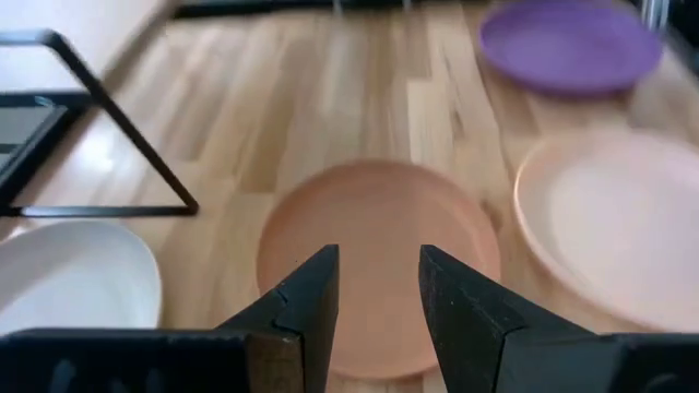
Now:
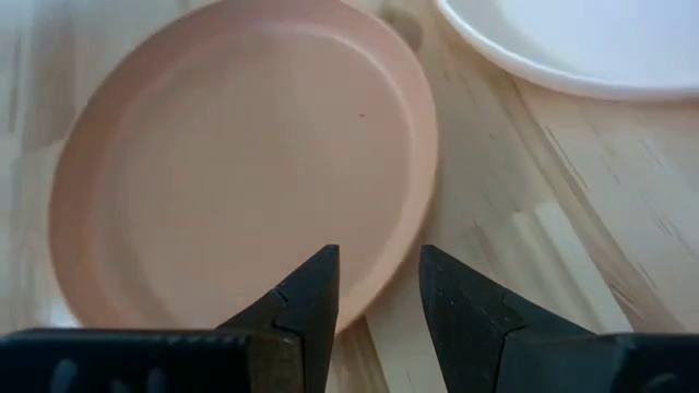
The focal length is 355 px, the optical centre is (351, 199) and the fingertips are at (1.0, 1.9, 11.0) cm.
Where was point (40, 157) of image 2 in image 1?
[248, 201]
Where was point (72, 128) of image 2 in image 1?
[281, 199]
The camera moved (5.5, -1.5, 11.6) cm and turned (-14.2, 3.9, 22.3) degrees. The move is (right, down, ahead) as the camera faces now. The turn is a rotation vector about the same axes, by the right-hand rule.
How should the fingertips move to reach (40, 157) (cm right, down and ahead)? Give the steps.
Match in image 1: (248, 201)
Lens distortion: small
Corrected for the turn = (248, 201) rotated by (14.2, -3.9, -22.3) degrees = (211, 159)
Disparity in x = 211 - 40 = 171 px
Pixels from centre = 211 - 351 = -140 px
Depth = (focal length * move right - pixels from centre * move ahead) / disparity = (355 * 5.5 - (-140) * 11.6) / 171 = (1952.5 - (-1624)) / 171 = 3576.5 / 171 = 20.9 cm
Right of the camera: about -18.6 cm
Down from the camera: about -2.5 cm
Offset = (right, down, depth) - fingertips = (-18.6, -2.5, 20.9) - (1.0, 1.9, 11.0) = (-19.6, -4.4, 9.9) cm
Would closing now pinch that exact spot? no
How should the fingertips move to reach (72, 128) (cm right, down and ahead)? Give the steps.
Match in image 1: (281, 199)
Lens distortion: small
Corrected for the turn = (281, 199) rotated by (14.2, -3.9, -22.3) degrees = (242, 144)
Disparity in x = 242 - 72 = 170 px
Pixels from centre = 242 - 351 = -109 px
Depth = (focal length * move right - pixels from centre * move ahead) / disparity = (355 * 5.5 - (-109) * 11.6) / 170 = (1952.5 - (-1264.4)) / 170 = 3216.9 / 170 = 18.9 cm
Right of the camera: about -15.1 cm
Down from the camera: about -3.9 cm
Offset = (right, down, depth) - fingertips = (-15.1, -3.9, 18.9) - (1.0, 1.9, 11.0) = (-16.1, -5.8, 7.9) cm
Would closing now pinch that exact spot? no
